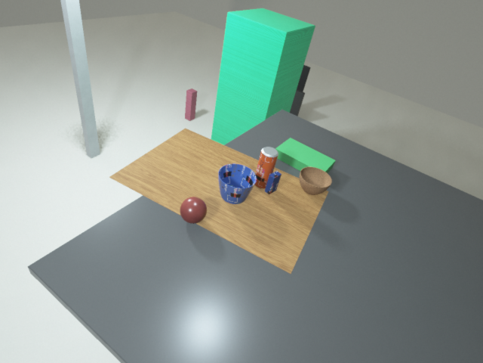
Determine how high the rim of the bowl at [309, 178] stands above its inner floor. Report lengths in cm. 5.2
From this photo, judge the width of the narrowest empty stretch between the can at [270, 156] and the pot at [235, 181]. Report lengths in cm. 3.2
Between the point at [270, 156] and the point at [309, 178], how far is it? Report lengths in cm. 21.8
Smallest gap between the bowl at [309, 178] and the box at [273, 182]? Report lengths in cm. 7.2
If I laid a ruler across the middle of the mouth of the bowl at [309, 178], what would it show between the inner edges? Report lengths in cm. 10.3
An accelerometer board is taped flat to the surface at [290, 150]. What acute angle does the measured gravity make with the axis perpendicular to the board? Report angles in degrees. 1
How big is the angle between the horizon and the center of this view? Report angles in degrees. 39
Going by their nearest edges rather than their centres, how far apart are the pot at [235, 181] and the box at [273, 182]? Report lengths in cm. 5.2
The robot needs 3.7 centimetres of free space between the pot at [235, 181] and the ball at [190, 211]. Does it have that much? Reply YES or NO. YES
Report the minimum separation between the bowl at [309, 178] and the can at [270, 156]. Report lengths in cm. 9.3
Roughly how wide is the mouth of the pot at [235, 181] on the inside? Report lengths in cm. 11.1
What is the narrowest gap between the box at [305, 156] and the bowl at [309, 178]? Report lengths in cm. 1.9
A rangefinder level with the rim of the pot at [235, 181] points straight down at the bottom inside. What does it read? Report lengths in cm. 7.6
